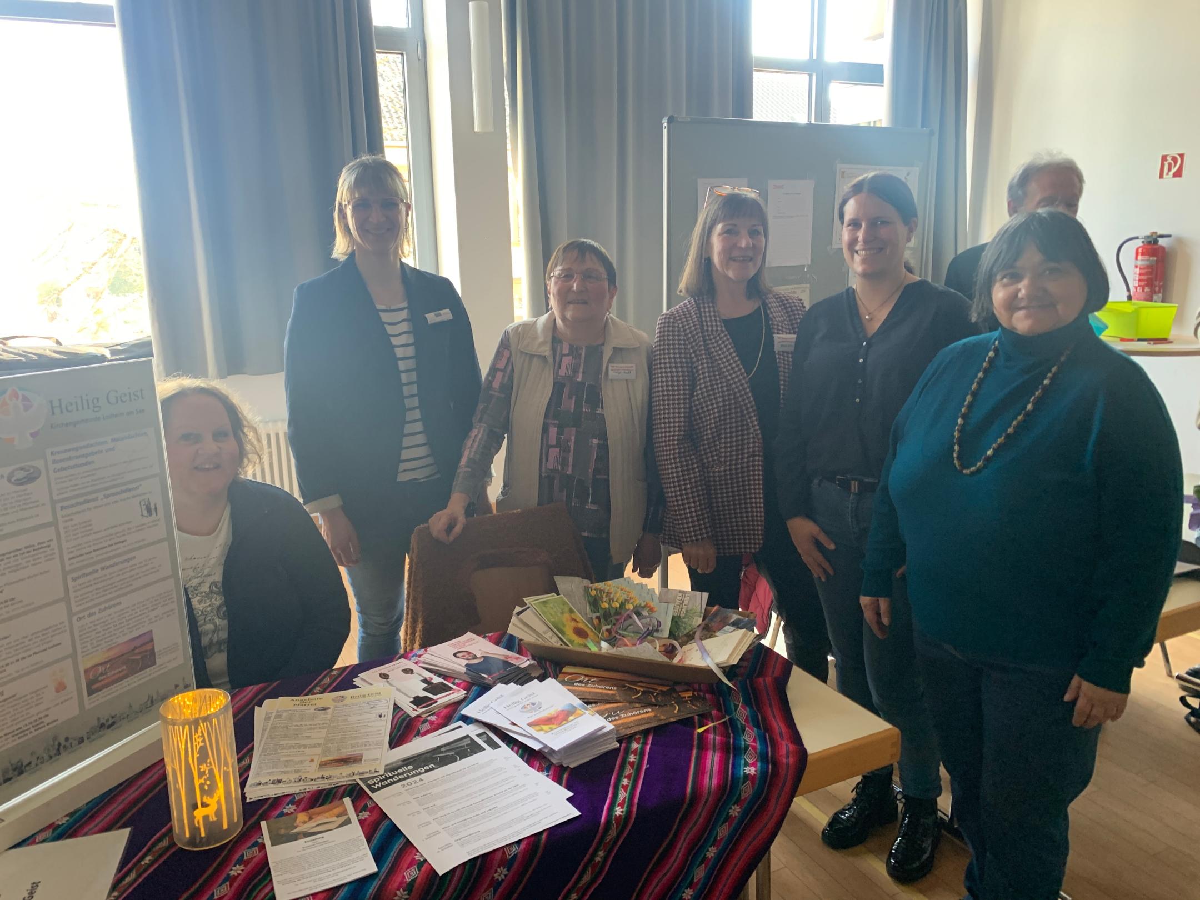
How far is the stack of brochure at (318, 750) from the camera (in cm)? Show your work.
Edge pixels: (253, 750), (389, 734)
Physical span ~ 18.9 cm
Span in the image = sqrt((389 - 253)**2 + (750 - 734)**2) = 137 px
Focal length ~ 830 px
Depth = focal length * physical span / span in the image = 830 * 18.9 / 137 = 114.5 cm
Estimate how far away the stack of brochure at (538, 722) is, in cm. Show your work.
Edge pixels: (492, 688), (609, 750)
Physical span ~ 18.6 cm
Span in the image = sqrt((609 - 492)**2 + (750 - 688)**2) = 132 px
Depth = focal length * physical span / span in the image = 830 * 18.6 / 132 = 117.0 cm
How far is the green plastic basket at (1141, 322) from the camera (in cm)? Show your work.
Edge pixels: (1096, 315), (1173, 321)
Physical span ~ 24.1 cm
Span in the image = sqrt((1173 - 1096)**2 + (321 - 315)**2) = 77 px
Depth = focal length * physical span / span in the image = 830 * 24.1 / 77 = 259.8 cm
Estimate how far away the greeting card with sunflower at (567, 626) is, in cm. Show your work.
Edge pixels: (540, 595), (594, 651)
Physical span ~ 13.2 cm
Span in the image = sqrt((594 - 540)**2 + (651 - 595)**2) = 78 px
Depth = focal length * physical span / span in the image = 830 * 13.2 / 78 = 140.5 cm
